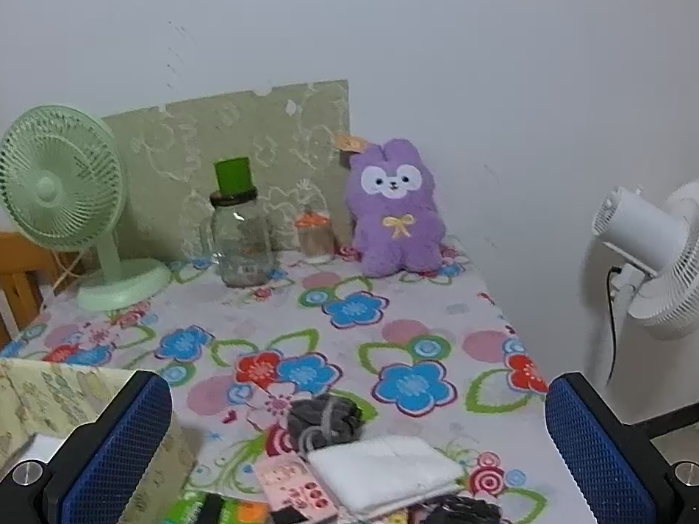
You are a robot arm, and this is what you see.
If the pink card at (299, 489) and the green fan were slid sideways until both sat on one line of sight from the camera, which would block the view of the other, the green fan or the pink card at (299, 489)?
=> the pink card
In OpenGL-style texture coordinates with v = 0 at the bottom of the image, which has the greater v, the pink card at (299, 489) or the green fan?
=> the green fan
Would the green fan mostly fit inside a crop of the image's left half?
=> yes
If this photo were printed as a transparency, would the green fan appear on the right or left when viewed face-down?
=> right
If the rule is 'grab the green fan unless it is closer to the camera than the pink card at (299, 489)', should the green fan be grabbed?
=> yes
